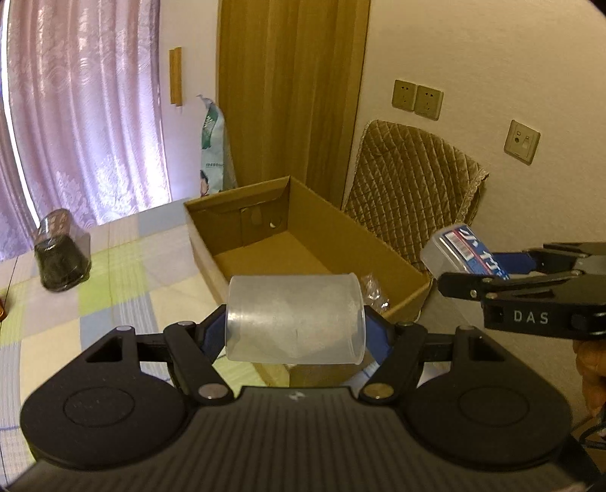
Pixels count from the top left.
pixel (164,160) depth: 135.4 cm.
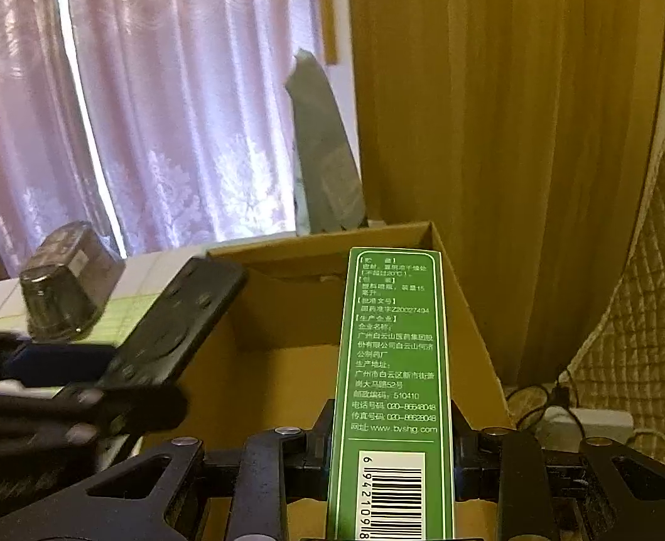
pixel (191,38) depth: 127.7 cm.
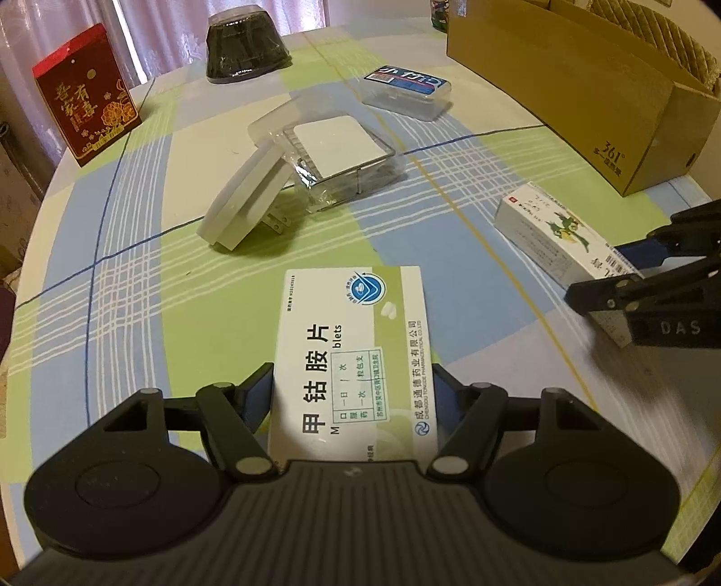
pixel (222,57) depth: 36.0 cm.
